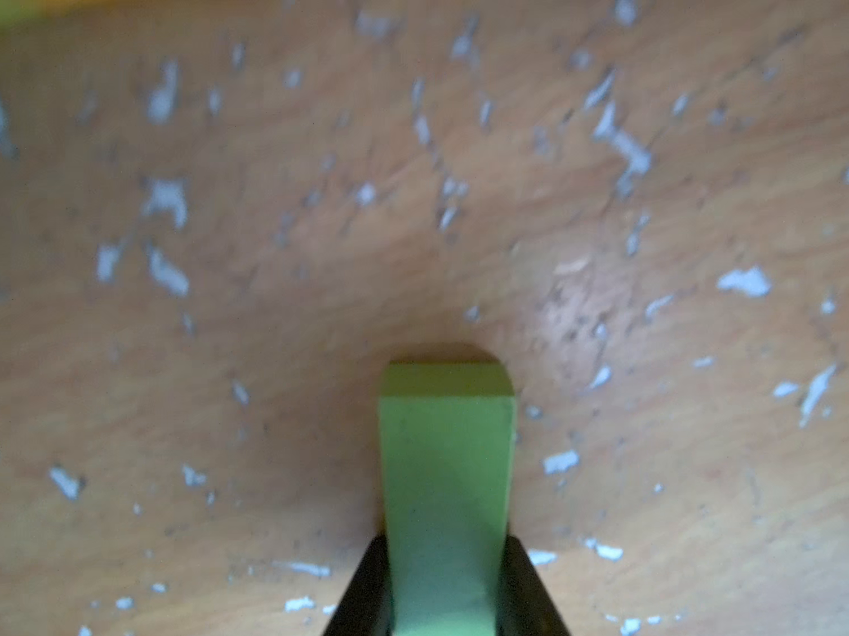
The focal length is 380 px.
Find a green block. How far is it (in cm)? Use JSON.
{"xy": [457, 460], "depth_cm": 7.1}
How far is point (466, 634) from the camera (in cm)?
8.9
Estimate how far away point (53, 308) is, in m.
0.07
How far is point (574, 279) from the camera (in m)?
0.07
